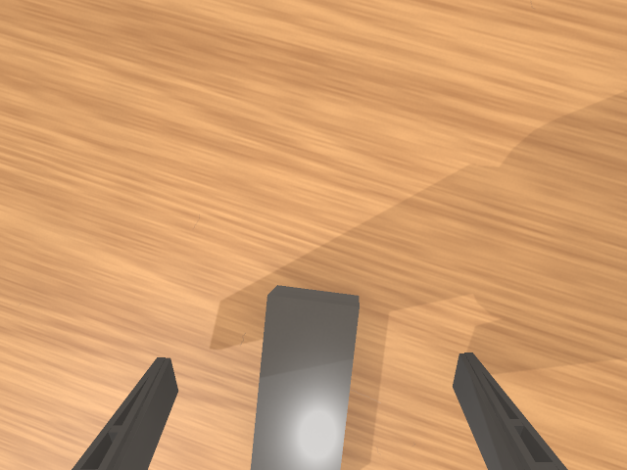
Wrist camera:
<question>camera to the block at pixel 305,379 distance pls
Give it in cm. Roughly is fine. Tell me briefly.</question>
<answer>Roughly 12 cm.</answer>
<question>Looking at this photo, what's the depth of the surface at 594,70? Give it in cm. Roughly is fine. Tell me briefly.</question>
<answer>12 cm.</answer>
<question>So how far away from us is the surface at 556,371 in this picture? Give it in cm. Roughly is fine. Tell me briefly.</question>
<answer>Estimated at 12 cm.</answer>
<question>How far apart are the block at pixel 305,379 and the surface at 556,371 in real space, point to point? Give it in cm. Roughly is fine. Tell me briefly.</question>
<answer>That's roughly 8 cm.</answer>
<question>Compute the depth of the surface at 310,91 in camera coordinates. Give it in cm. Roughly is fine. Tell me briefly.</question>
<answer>Roughly 13 cm.</answer>
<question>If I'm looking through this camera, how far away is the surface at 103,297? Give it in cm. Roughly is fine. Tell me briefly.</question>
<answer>Its depth is about 14 cm.</answer>
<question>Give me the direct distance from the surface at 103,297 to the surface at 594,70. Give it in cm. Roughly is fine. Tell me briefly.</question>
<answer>approx 19 cm</answer>
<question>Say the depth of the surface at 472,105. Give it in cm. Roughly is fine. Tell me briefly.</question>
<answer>12 cm from the camera.</answer>
